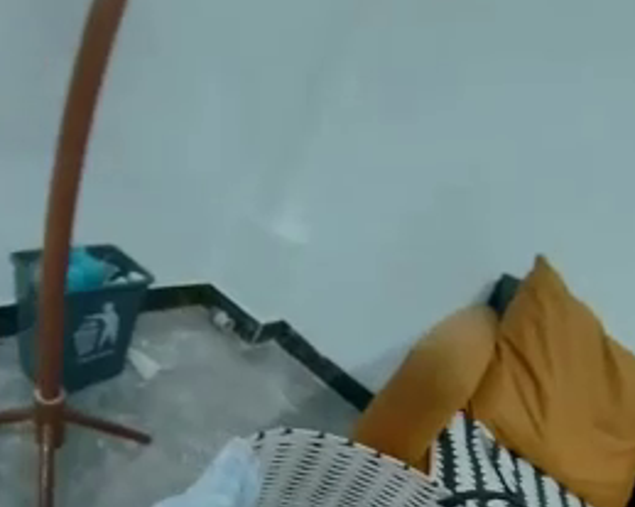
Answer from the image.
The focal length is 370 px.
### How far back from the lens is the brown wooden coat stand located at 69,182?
34.8 centimetres

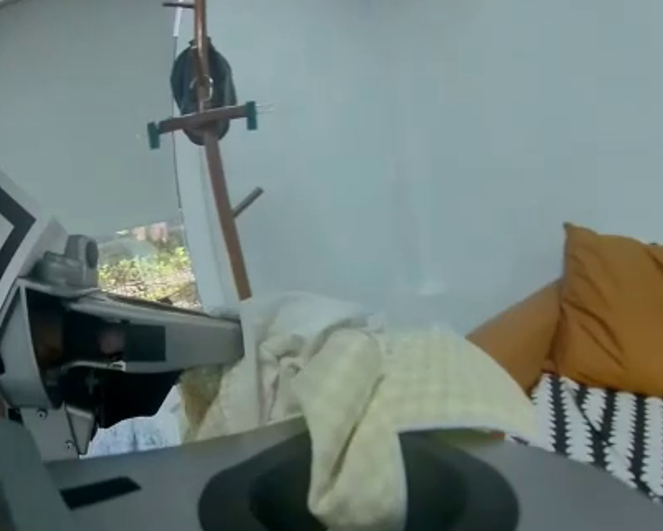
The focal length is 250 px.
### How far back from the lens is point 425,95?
99.2 centimetres

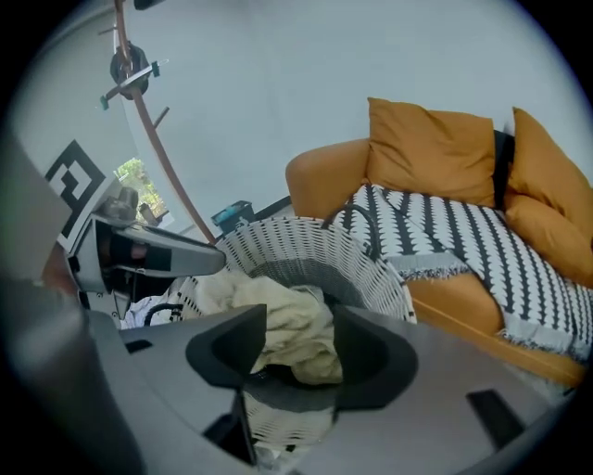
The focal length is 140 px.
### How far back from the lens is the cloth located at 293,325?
23.6 centimetres

